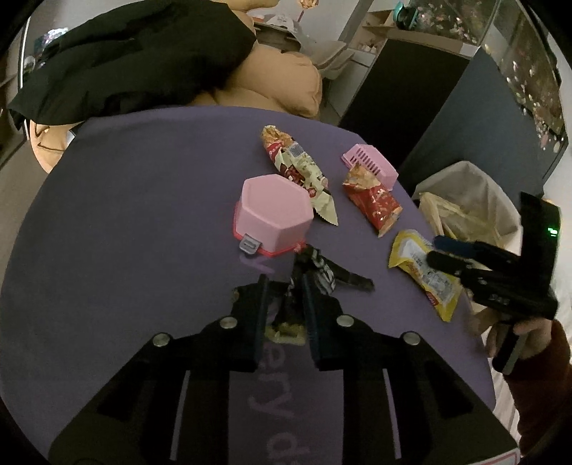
The red-and-cream snack wrapper at (289, 157) — depth in inches?

8.9 in.

What gripper opening do I need for the smooth pink hexagonal plastic box at (275, 212) in inches?

2.3 in.

Can you estimate how far the slatted pink plastic basket at (362, 154) is from the red-and-cream snack wrapper at (289, 157) in inches?

5.2 in.

